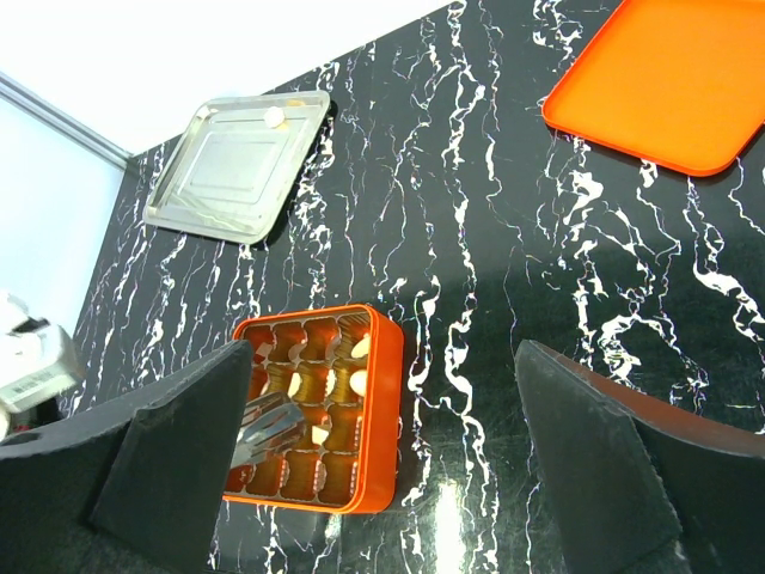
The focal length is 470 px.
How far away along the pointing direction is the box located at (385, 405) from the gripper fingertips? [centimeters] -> 11.5cm
